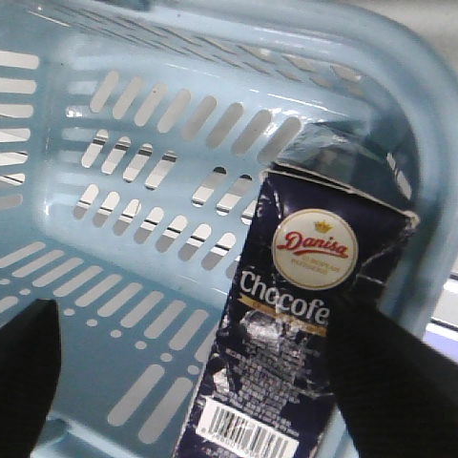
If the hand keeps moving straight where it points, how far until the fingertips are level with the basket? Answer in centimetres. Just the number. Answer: 24.4
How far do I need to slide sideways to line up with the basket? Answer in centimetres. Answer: left: 7.7
